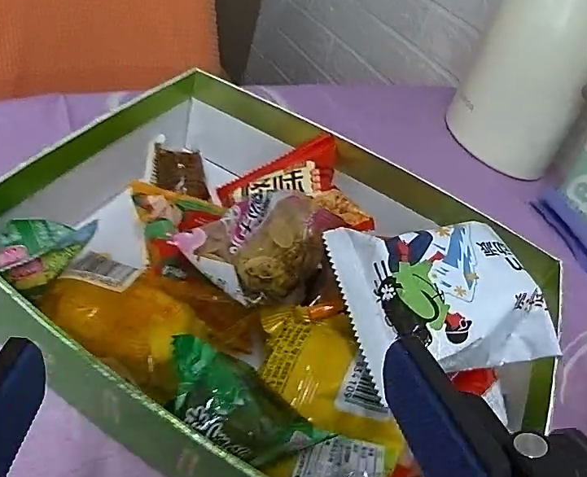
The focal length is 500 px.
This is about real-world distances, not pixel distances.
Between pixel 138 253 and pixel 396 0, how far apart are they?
0.609 m

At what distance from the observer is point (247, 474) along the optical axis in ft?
0.503

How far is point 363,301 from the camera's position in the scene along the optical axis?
19.1 cm

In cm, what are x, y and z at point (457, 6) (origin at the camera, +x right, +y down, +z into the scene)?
(23.3, -30.6, 60.5)

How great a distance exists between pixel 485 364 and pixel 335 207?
0.371 ft

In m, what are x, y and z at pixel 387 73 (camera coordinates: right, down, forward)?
(0.155, -0.256, 0.754)

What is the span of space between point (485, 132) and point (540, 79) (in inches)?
3.18

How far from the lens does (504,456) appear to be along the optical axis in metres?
0.076

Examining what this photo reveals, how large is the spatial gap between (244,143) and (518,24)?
0.290m

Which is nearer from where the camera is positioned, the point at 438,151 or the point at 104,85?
the point at 438,151

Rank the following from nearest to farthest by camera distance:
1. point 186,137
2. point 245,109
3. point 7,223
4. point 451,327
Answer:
point 451,327, point 7,223, point 245,109, point 186,137

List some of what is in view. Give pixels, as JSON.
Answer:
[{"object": "green box", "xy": [17, 279]}]

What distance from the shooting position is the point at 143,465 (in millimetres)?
206

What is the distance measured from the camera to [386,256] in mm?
196

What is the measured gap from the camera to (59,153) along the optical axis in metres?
0.240

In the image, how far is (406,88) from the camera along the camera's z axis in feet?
1.863

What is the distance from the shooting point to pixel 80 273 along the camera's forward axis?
0.704 feet

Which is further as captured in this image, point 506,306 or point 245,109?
point 245,109
